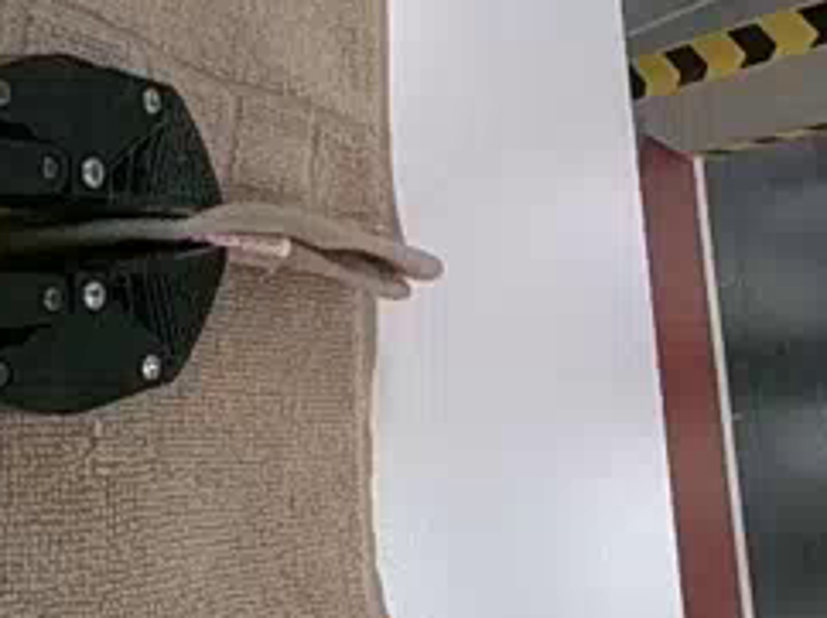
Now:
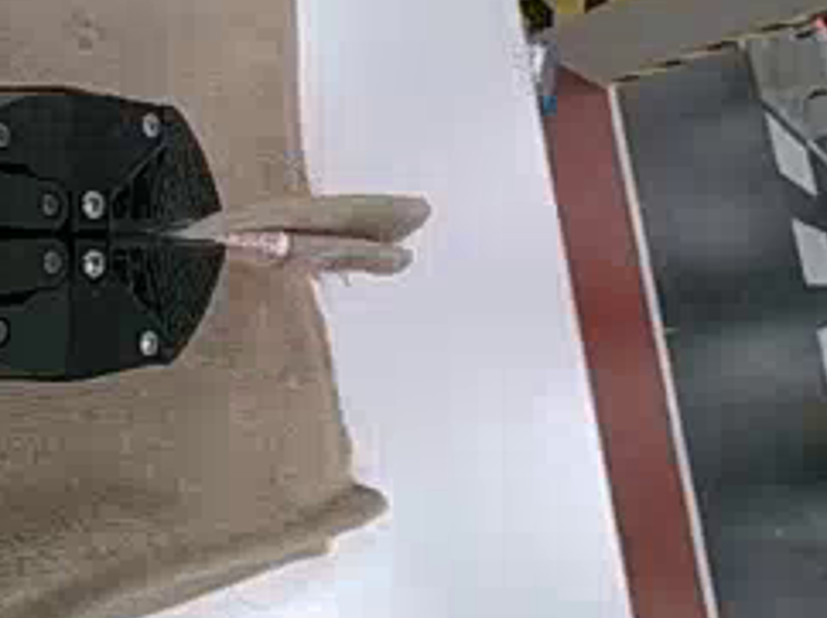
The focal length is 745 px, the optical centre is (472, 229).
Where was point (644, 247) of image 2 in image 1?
[718, 326]
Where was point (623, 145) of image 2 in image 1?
[705, 217]
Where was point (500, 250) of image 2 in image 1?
[602, 487]
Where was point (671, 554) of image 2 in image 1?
out of view
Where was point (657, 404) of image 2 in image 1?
[719, 496]
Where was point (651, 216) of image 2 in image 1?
[728, 294]
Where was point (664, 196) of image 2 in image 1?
[744, 273]
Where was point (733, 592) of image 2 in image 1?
out of view
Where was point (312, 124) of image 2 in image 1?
[403, 381]
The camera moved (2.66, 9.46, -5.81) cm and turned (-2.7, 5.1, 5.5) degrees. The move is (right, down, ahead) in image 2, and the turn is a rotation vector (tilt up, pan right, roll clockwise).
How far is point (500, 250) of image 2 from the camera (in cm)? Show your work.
In image 1: (602, 487)
Lens distortion: small
Corrected for the turn = (602, 487) rotated by (2.7, -5.1, -5.5) degrees = (555, 435)
Shift in y = 435 - 250 = 185 px
Pixels from centre = 435 - 229 = 206 px
Depth = (focal length · move down - pixels from centre · move ahead) / shift = (745 · 9.46 - 206 · (-5.81)) / 185 = (7047.7 - (-1196.86)) / 185 = 8244.56 / 185 = 44.6 cm
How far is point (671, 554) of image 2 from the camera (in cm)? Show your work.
In image 1: out of view, so can't triangulate
Depth ≈ 272.4 cm
